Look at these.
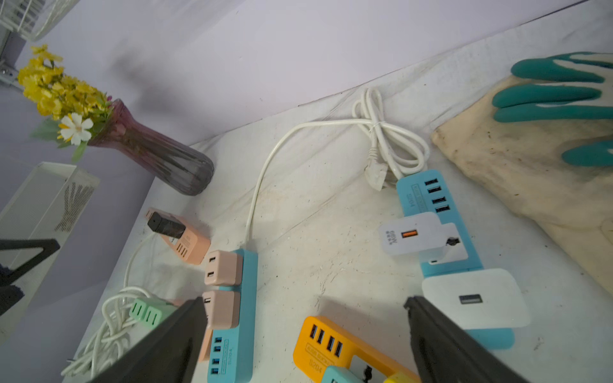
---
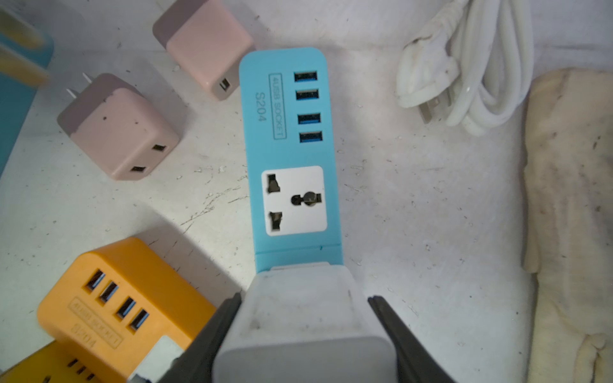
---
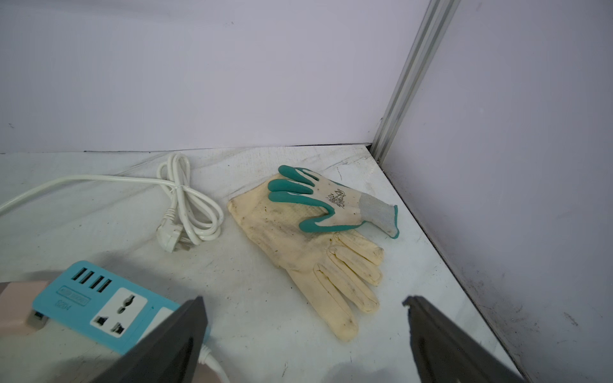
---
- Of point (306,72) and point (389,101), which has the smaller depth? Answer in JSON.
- {"estimate": "point (306,72)"}
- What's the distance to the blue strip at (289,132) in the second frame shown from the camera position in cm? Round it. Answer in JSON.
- {"estimate_cm": 12}
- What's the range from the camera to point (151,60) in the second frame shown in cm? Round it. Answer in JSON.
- {"estimate_cm": 15}
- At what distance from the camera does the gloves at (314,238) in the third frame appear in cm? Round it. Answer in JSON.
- {"estimate_cm": 32}
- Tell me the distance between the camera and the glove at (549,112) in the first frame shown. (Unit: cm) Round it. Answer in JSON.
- {"estimate_cm": 22}
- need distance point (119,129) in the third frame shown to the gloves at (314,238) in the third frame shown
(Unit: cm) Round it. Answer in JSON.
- {"estimate_cm": 37}
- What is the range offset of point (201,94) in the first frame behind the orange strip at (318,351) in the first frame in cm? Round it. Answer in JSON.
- {"estimate_cm": 25}
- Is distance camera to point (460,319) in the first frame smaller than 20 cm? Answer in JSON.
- {"estimate": true}
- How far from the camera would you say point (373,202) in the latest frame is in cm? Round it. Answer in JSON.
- {"estimate_cm": 39}
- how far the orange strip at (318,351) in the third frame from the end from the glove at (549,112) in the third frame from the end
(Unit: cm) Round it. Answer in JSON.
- {"estimate_cm": 33}
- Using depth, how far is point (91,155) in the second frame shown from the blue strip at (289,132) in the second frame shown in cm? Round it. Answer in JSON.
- {"estimate_cm": 11}
